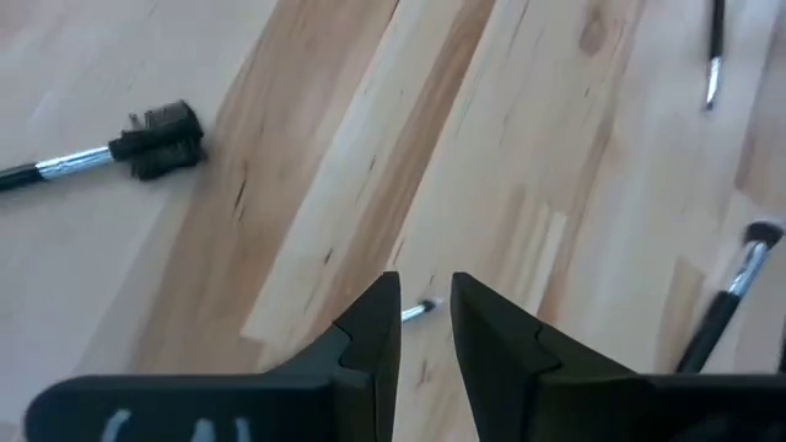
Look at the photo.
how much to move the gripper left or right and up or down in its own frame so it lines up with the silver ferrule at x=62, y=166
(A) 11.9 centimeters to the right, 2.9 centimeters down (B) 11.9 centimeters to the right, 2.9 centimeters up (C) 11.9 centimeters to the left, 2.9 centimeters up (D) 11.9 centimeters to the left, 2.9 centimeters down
C
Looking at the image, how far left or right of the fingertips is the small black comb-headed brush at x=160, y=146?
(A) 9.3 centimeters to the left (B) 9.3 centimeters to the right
A
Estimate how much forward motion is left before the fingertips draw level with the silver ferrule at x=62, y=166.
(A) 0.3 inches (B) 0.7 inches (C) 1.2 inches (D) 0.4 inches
C
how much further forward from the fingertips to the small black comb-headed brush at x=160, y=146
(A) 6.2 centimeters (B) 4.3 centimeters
B
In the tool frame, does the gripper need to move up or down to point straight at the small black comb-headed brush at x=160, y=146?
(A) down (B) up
B
